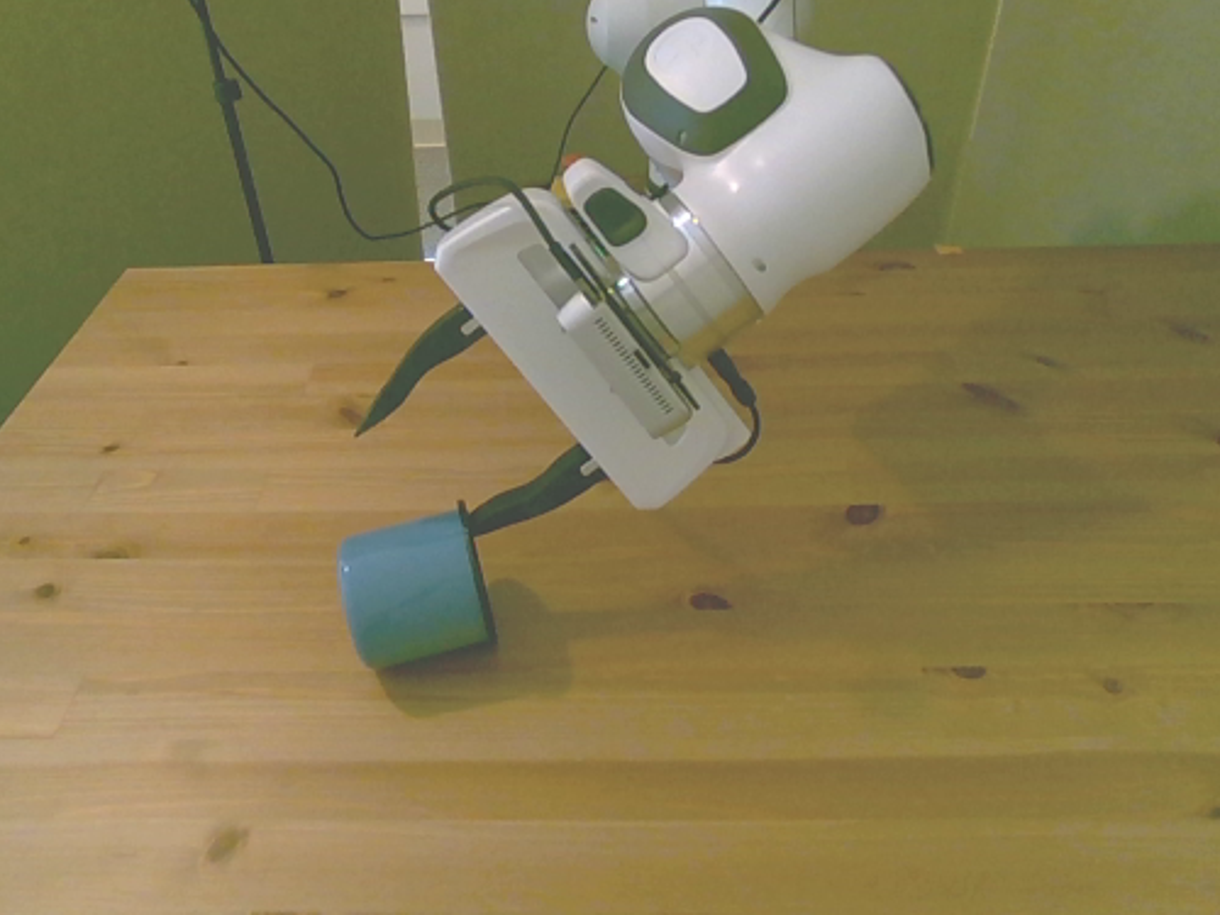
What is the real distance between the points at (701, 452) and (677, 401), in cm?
3.4
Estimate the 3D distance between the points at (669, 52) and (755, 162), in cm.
9.0
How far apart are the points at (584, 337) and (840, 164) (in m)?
0.16
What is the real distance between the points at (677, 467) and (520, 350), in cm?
11.4
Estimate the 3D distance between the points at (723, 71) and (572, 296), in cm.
14.4
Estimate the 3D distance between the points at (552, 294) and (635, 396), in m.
0.08
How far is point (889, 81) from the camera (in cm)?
48.9
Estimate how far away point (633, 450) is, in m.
0.55
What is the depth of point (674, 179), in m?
0.58
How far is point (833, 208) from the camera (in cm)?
48.6
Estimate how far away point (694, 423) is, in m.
0.55
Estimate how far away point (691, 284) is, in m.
0.49
